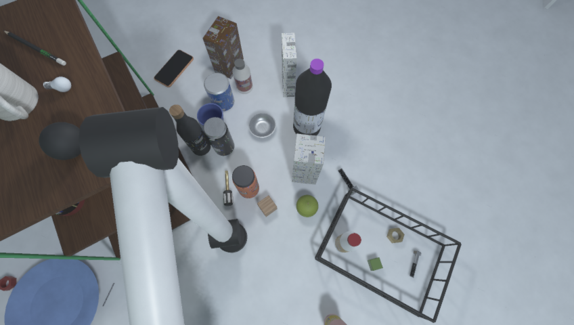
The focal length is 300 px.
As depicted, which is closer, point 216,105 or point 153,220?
point 153,220

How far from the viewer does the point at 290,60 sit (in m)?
0.805

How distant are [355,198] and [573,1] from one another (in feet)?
3.854

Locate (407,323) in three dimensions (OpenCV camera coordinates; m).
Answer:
(0.312, 0.417, 0.766)

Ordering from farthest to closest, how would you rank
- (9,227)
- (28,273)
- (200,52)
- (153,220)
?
1. (200,52)
2. (28,273)
3. (9,227)
4. (153,220)

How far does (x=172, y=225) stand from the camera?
0.829 metres

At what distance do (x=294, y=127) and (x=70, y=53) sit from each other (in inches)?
22.34

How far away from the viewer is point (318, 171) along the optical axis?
29.95 inches

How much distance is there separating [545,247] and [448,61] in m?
0.644

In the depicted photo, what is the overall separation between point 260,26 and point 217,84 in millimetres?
355

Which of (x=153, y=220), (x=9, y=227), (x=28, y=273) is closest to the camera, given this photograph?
(x=153, y=220)

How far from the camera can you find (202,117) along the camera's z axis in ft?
2.948

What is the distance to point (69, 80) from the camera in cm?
51.4

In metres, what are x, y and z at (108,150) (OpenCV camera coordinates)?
(-0.159, -0.011, 0.265)

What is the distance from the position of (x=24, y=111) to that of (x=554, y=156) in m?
1.325

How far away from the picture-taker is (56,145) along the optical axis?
0.421m

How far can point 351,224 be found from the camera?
2.778 ft

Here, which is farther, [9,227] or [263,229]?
[263,229]

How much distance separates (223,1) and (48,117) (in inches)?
32.58

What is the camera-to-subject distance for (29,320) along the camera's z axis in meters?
0.755

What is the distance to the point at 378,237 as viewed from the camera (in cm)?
83.6

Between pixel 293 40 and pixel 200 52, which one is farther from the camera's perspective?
pixel 200 52

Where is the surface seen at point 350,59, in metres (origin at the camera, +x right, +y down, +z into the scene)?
(0.220, -0.359, 1.031)
